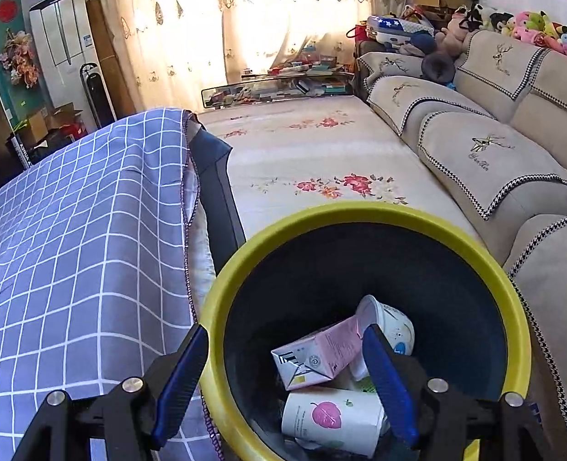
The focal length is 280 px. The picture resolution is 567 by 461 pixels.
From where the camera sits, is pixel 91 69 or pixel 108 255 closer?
pixel 108 255

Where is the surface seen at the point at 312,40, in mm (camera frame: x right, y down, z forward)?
(262, -1759, 2147)

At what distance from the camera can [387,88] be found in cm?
146.8

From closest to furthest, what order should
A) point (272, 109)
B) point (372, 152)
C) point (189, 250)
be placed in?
point (189, 250), point (372, 152), point (272, 109)

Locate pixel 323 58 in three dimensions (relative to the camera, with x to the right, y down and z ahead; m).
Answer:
(0.357, -1.569, 2.192)

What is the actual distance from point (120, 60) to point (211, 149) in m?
2.665

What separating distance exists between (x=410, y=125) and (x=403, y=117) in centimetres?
6.9

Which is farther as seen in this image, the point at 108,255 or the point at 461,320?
the point at 461,320

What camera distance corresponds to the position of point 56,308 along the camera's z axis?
0.134 m

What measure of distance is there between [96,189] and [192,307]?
0.527ft

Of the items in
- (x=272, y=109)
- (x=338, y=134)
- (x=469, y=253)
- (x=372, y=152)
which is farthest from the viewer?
(x=272, y=109)

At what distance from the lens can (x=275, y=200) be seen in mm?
1109

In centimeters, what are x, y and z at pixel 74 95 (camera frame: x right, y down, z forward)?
(-172.9, -118.8, 167.6)

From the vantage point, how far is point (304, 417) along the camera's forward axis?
197 millimetres

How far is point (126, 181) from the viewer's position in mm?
236

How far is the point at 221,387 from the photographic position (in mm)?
141

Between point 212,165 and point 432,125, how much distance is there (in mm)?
1029

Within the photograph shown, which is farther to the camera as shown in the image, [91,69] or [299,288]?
[91,69]

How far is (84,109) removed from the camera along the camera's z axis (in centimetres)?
177.6

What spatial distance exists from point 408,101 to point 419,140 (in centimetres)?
27.4

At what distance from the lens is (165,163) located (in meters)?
0.296

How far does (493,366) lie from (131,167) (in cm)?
36.9

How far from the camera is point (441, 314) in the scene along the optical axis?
0.227 metres
